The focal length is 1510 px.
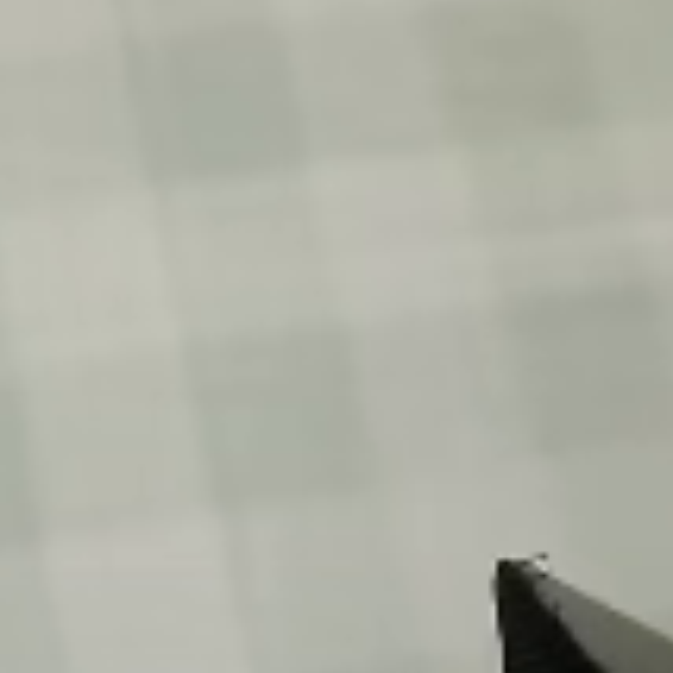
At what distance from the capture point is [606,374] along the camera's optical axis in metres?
0.37

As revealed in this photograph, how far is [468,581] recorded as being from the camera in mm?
344

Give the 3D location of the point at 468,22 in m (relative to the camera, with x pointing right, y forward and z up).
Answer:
(0.033, 0.384, 0.079)

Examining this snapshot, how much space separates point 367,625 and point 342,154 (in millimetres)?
113

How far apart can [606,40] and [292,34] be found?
8.1 centimetres

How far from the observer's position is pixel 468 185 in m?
0.37

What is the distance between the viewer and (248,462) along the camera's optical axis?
0.34 m

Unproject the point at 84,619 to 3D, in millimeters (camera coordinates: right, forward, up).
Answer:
(-55, 325, -62)

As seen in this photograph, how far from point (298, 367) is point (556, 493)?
6.7 centimetres

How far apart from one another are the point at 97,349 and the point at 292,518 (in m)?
0.06

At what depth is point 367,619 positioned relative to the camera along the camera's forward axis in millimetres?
337

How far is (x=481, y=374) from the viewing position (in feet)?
1.18

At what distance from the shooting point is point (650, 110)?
38.8 centimetres

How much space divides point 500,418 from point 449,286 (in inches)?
1.33

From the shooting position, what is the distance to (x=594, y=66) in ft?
1.27

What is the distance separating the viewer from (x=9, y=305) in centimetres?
34.1

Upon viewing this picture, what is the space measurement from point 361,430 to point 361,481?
0.01 m

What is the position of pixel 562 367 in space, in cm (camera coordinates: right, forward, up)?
(5.3, 36.4, -0.8)
